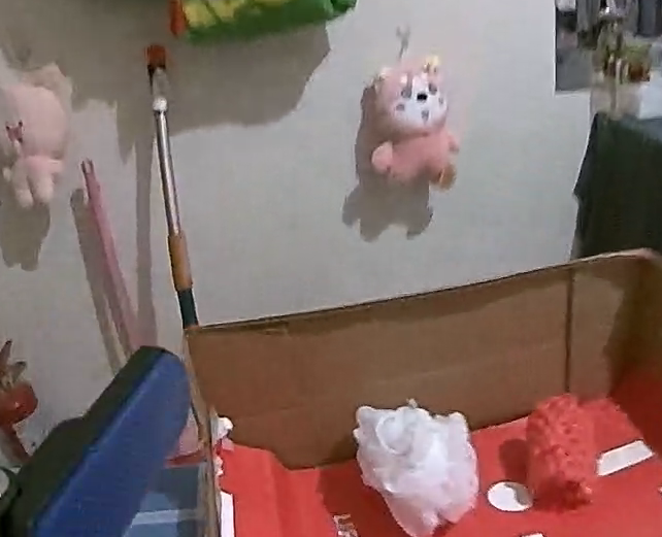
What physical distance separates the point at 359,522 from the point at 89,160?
3.264 ft

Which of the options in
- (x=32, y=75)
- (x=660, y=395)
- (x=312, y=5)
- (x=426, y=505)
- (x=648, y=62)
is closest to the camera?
(x=426, y=505)

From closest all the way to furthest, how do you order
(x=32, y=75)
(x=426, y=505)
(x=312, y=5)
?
(x=426, y=505) → (x=312, y=5) → (x=32, y=75)

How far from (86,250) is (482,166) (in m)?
0.869

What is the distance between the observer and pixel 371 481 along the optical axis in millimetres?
393

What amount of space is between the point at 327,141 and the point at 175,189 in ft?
1.062

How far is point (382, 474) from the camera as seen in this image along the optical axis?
1.278 ft

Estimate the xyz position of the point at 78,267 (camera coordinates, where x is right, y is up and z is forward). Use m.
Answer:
(-0.548, -0.013, 1.299)

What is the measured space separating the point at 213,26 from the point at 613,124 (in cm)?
82.7

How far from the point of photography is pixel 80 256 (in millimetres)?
1288

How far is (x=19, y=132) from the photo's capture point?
3.505ft

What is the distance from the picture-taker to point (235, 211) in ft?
4.231

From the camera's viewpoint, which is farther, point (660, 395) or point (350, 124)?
point (350, 124)

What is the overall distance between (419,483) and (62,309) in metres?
1.158

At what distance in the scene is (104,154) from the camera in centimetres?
120.6

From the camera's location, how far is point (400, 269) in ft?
4.557

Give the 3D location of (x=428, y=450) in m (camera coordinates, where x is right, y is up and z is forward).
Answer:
(0.058, -0.117, 0.387)

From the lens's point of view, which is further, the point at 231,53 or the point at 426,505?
the point at 231,53

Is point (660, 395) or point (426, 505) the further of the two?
point (660, 395)

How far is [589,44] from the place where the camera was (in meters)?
1.218

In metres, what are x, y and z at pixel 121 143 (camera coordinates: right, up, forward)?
(-0.425, 0.233, 1.201)

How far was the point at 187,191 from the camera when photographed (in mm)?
1258

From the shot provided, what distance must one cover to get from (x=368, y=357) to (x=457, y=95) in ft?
3.019
